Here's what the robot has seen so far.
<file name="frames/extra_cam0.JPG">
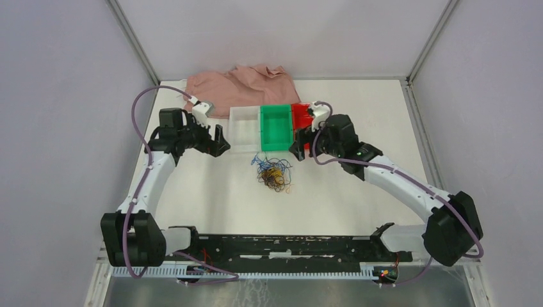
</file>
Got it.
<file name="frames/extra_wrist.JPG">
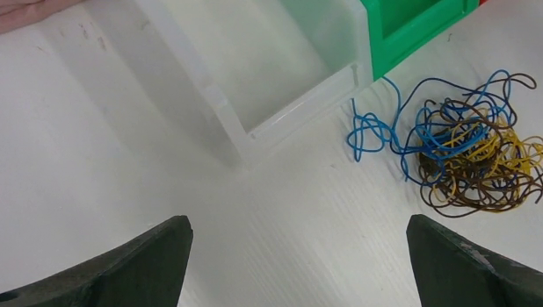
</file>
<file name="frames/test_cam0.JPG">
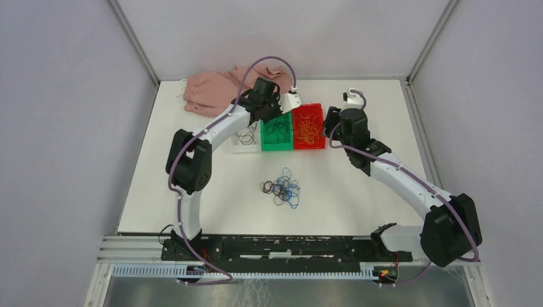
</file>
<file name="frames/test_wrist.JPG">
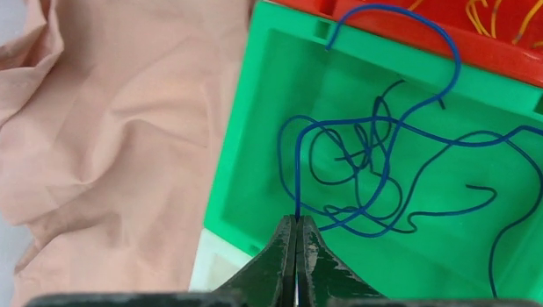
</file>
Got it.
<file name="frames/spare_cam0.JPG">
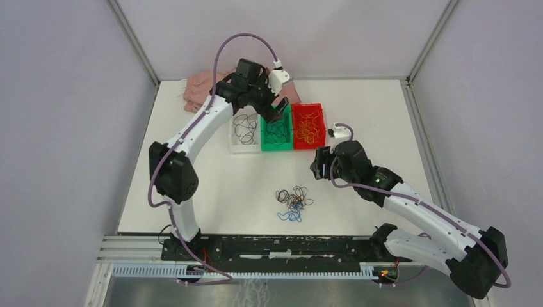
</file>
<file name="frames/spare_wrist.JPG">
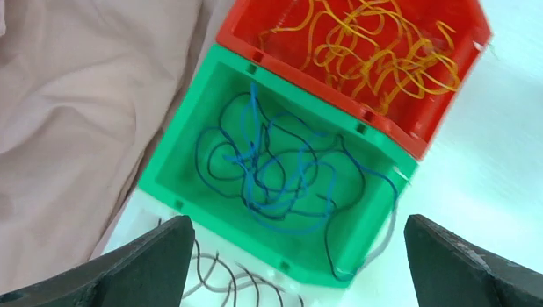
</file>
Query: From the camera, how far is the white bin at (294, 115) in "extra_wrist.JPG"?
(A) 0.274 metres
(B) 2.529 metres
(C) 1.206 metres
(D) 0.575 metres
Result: A
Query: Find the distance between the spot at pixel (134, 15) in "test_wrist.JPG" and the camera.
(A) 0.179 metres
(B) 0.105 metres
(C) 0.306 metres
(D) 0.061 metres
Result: C
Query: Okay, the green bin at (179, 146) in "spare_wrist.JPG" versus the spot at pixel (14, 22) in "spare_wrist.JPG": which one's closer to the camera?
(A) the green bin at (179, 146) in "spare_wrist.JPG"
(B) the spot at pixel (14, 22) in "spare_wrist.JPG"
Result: A
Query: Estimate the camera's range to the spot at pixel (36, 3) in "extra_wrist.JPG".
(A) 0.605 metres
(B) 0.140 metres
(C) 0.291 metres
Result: C
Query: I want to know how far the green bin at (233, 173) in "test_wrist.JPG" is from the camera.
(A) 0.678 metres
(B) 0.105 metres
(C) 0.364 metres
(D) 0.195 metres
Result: D
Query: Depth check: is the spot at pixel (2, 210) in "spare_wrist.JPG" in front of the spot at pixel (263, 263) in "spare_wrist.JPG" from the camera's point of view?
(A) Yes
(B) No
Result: B
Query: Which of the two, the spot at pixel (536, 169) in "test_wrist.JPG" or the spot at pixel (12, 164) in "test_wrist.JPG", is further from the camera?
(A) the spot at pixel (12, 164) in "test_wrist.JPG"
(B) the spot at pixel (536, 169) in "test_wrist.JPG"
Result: A
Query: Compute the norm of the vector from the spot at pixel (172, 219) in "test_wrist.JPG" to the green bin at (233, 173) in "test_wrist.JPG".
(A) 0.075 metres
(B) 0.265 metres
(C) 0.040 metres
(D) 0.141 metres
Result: D
